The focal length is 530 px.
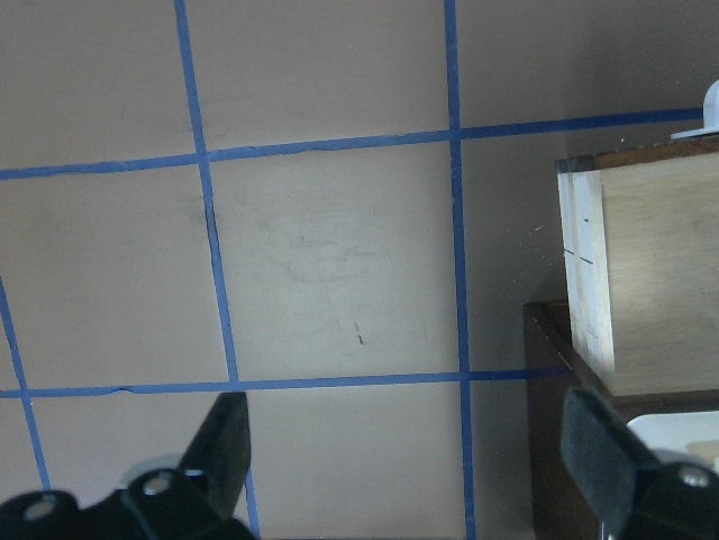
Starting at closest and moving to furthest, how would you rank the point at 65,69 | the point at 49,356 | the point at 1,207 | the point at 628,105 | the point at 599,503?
the point at 599,503 → the point at 628,105 → the point at 65,69 → the point at 1,207 → the point at 49,356

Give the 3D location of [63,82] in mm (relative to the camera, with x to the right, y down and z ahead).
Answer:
(-288, -175, 494)

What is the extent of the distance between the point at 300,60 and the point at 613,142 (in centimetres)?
29.0

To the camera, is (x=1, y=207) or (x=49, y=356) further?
(x=49, y=356)

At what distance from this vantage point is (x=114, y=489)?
0.589 m

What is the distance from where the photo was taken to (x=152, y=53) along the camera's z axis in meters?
0.482

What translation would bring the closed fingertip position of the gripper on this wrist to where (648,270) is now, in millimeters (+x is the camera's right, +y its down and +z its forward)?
(184, -37, 206)

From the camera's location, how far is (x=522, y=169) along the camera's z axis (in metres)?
0.479

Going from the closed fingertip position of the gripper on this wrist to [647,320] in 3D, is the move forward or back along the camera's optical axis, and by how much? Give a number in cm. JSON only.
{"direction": "forward", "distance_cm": 21.3}

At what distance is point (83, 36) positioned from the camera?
0.483 metres

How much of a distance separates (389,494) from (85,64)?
1.720ft

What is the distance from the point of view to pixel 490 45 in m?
0.458

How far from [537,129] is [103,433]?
0.548 m

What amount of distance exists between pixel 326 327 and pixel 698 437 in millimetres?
328

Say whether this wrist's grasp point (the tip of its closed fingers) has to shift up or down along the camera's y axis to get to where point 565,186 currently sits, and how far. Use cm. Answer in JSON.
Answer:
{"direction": "up", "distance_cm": 9.5}

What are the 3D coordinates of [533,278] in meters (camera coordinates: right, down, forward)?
(0.157, 0.009, 0.501)

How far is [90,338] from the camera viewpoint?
552 millimetres

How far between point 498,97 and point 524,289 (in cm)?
17.9

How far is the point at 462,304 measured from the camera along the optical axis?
51.2 centimetres

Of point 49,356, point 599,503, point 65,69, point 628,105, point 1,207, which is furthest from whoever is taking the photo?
point 49,356

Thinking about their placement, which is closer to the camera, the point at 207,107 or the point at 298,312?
the point at 207,107

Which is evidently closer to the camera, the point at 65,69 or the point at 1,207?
the point at 65,69

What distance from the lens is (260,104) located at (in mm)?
485

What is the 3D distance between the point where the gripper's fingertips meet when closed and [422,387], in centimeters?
38.6

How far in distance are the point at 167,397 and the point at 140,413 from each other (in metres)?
0.038

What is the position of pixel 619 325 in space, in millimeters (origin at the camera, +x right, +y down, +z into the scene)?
(178, 41, 373)

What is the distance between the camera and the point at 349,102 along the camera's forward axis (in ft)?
1.569
